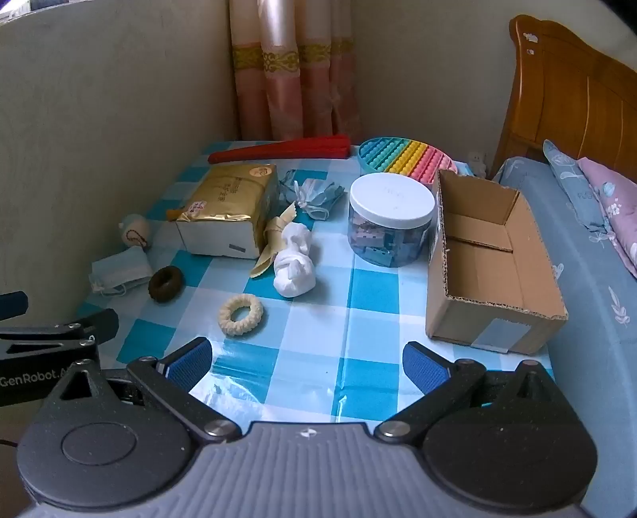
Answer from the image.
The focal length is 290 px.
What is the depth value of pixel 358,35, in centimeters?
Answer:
Approx. 86.6 centimeters
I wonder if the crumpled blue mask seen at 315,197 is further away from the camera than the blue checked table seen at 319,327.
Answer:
Yes
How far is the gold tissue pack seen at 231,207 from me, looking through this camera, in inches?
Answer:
Approx. 12.7 inches
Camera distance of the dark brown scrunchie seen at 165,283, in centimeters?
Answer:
Approx. 32.6 centimeters
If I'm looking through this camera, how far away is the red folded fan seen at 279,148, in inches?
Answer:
Approx. 21.2 inches
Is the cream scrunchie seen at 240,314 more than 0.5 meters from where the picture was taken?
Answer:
No
